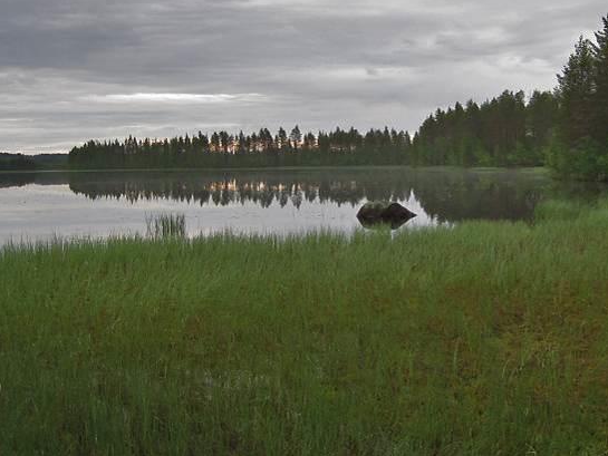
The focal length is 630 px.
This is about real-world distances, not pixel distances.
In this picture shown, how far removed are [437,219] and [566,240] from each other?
14.5 meters

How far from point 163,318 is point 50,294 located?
1.94 meters

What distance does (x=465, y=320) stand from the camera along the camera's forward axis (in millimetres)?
8535

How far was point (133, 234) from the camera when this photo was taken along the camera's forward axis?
15445 mm

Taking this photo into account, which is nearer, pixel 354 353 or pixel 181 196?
pixel 354 353

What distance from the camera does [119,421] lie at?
4.86 m

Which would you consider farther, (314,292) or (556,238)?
(556,238)

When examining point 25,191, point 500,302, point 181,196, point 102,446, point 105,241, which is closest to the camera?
point 102,446

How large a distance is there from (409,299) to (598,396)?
13.7ft

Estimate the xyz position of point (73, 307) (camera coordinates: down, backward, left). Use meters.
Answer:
(1.10, -9.02, 3.15)

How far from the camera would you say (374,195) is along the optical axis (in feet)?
148

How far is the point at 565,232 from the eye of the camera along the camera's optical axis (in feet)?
56.5

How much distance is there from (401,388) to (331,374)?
83cm

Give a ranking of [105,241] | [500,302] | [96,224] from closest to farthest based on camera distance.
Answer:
[500,302], [105,241], [96,224]

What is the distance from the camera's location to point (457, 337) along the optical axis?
26.6 ft

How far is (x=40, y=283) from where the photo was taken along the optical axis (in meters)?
10.2

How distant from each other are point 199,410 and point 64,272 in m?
6.43

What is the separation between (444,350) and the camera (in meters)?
7.47

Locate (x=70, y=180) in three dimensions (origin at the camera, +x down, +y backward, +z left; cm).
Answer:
(-290, -4069, 1419)

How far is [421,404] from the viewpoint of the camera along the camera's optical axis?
18.4ft

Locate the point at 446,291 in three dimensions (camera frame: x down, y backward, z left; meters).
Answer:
(1.07, -10.38, -2.41)

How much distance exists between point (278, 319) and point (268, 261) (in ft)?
14.6

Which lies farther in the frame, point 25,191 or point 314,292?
point 25,191
